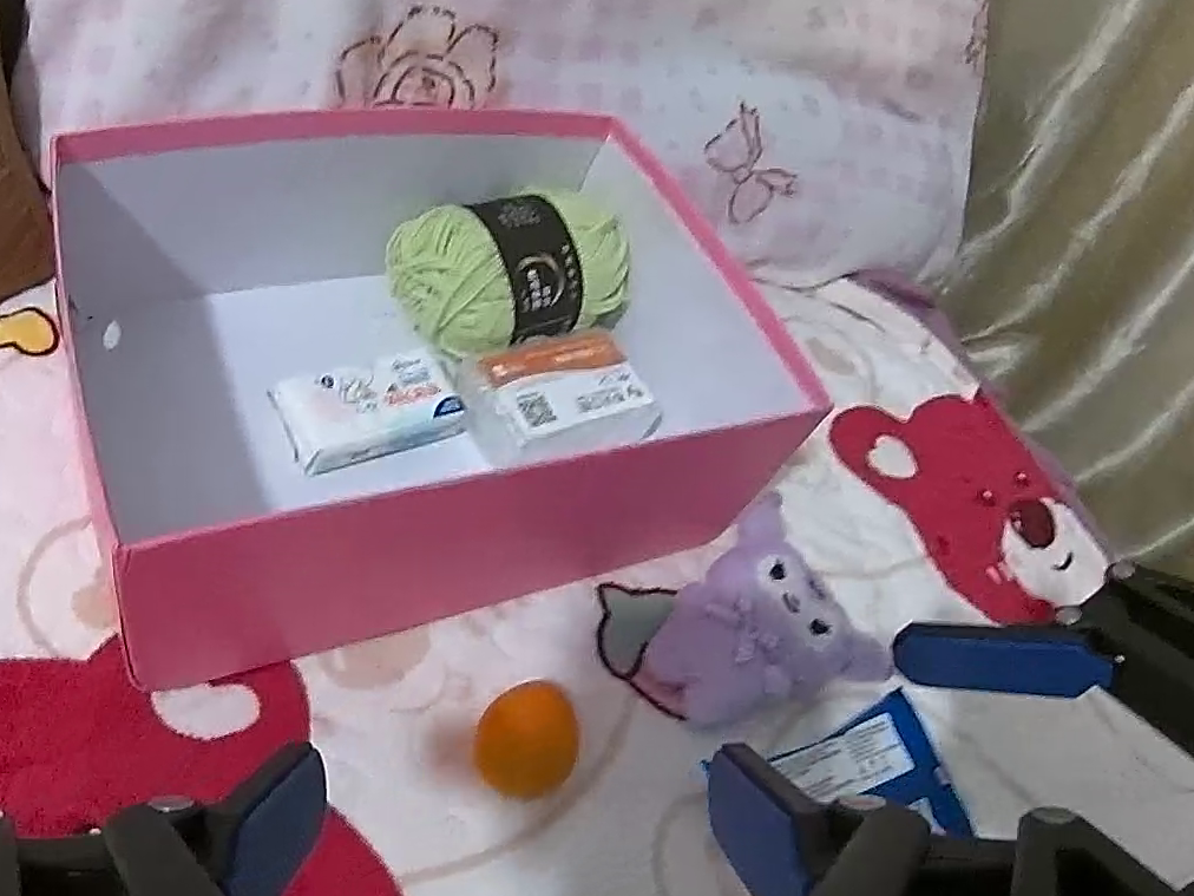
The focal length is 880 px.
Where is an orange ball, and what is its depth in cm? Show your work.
Position in the image: (527, 728)
Endpoints: (509, 690), (544, 795)
Size in pixels = √((544 - 509)² + (795 - 690)²) = 111 px
True size ≈ 4.2 cm
Distance = focal length × true size / size in pixels = 880 × 4.2 / 111 = 33.3 cm
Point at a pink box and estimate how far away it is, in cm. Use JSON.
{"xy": [218, 248], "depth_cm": 38.8}
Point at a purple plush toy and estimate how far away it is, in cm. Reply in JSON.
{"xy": [756, 632], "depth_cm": 36.1}
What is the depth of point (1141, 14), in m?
0.56
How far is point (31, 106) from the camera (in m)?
0.34
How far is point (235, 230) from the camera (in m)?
0.38
